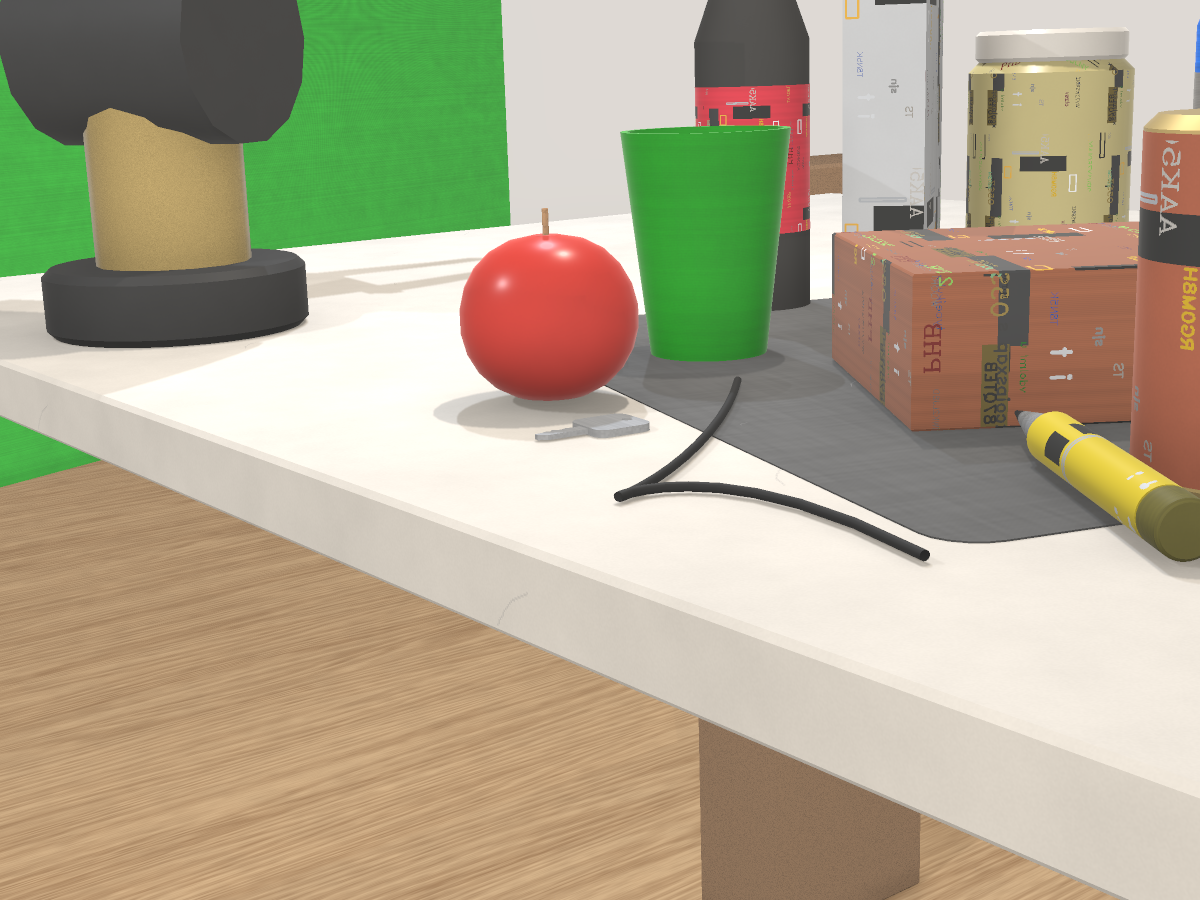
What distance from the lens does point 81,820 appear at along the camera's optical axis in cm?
247.3

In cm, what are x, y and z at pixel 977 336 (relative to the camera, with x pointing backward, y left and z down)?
(-57.8, -13.1, -3.9)

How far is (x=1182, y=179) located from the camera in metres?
0.47

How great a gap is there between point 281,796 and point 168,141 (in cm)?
185.9

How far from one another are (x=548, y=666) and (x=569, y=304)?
8.087 feet

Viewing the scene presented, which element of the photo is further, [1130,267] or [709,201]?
[709,201]

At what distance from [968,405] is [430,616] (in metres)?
2.82

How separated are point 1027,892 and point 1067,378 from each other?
1.75m

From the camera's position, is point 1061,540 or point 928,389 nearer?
point 1061,540

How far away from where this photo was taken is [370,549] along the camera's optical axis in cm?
53.2

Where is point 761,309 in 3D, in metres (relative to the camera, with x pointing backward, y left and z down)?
(-0.735, -0.071, -0.062)

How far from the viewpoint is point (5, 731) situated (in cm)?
282.1

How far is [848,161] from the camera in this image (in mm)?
760

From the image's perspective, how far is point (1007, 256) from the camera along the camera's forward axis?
0.61 meters

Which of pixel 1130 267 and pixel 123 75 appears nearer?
pixel 1130 267

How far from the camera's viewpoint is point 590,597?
44.0cm

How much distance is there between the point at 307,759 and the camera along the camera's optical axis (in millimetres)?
2666

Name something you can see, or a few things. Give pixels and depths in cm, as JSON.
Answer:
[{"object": "cup", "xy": [707, 235], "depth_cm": 71.3}]
